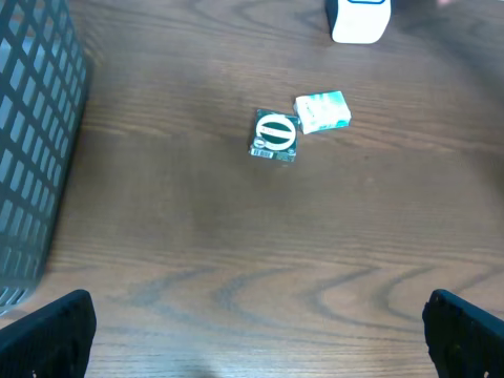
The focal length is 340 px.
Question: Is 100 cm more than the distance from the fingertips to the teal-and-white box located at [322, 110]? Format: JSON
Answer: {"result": true}

